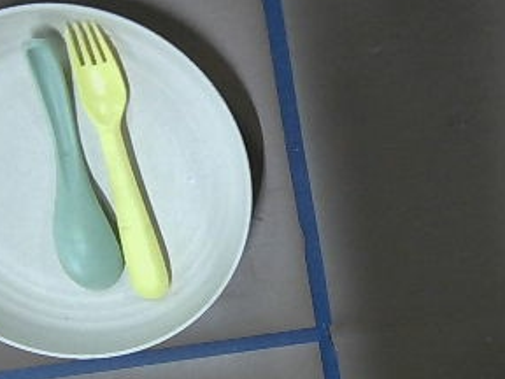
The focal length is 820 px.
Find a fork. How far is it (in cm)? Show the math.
Position in the image: (95, 64)
Edge pixels: (83, 23), (160, 296)
Span in the image = sqrt((160 - 83)**2 + (296 - 23)**2) = 284 px
Actual span ~ 16.0 cm
Distance = focal length * actual span / span in the image = 820 * 16.0 / 284 = 46.2 cm
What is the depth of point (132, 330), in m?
0.48
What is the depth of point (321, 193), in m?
0.47
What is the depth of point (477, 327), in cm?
49.5
